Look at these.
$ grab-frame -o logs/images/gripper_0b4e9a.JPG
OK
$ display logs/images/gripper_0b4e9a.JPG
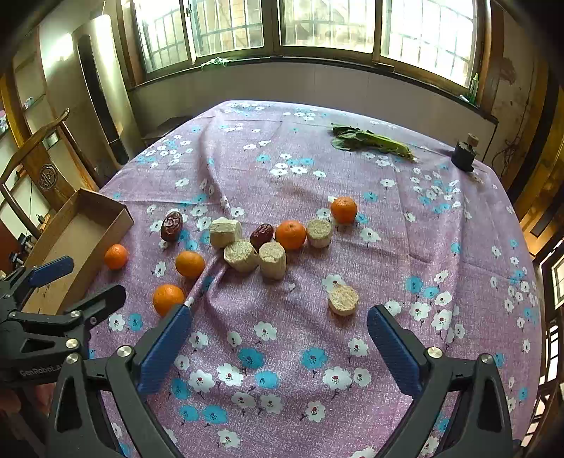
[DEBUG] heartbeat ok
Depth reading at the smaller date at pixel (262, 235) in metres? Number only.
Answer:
0.238
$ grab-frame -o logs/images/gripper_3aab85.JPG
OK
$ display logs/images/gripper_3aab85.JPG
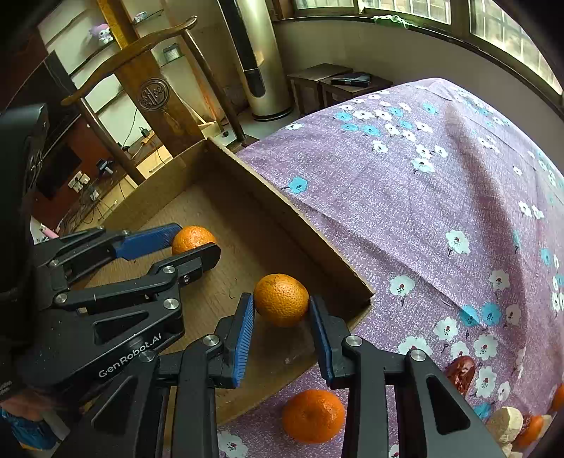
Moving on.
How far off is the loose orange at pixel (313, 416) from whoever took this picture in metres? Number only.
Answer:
0.088
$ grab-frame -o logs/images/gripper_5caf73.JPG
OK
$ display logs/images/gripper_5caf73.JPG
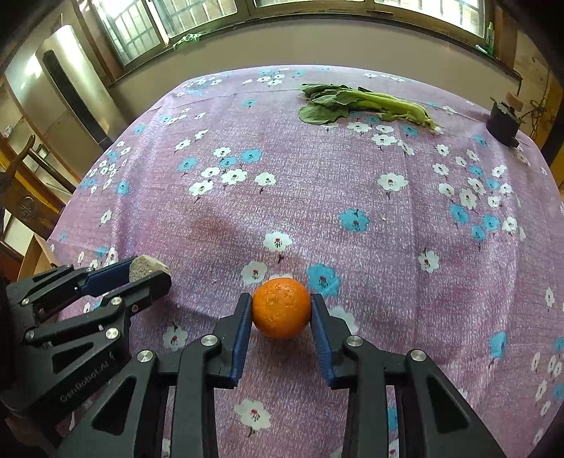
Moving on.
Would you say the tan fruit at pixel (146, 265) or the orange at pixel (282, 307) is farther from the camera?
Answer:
tan fruit
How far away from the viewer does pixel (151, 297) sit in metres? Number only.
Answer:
0.116
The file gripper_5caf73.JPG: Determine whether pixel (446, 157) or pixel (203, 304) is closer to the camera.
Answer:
pixel (203, 304)
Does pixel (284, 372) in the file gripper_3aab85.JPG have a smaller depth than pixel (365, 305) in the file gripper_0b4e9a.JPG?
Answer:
yes
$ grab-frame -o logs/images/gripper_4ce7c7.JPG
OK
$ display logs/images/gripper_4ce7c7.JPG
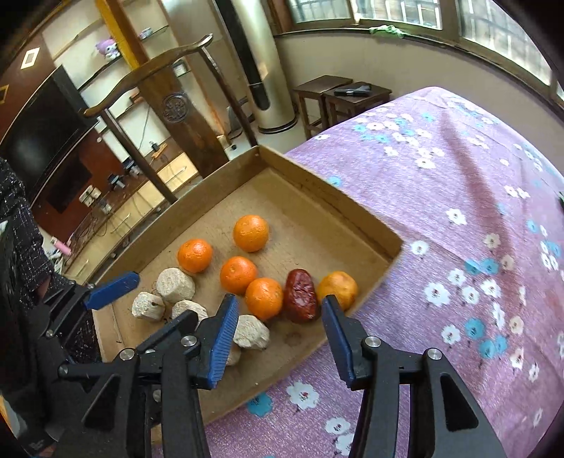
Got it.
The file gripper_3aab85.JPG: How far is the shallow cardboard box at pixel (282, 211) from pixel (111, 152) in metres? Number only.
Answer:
0.594
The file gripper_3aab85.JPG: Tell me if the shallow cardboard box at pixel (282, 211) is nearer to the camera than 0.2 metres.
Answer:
yes
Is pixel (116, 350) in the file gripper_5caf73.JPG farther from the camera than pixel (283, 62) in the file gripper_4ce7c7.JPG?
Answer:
no
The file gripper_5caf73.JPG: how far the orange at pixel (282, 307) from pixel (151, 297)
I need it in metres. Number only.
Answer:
0.082
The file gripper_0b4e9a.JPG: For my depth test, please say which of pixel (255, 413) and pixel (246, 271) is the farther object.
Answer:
pixel (246, 271)
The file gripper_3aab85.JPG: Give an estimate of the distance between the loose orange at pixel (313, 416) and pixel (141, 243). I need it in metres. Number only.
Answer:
0.157
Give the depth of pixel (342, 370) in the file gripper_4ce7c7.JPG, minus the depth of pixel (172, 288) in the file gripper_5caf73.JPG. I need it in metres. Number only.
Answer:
-0.089
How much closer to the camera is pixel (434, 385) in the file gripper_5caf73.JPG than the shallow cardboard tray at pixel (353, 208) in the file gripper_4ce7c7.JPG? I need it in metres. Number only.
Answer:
0.135
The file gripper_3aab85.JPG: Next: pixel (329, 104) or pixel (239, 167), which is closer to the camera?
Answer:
pixel (239, 167)
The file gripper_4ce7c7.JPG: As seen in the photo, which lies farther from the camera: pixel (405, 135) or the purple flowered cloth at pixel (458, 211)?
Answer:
pixel (405, 135)
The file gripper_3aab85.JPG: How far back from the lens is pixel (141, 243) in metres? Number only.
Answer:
0.134
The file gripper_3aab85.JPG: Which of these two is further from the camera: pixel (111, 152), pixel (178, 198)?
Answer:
pixel (111, 152)
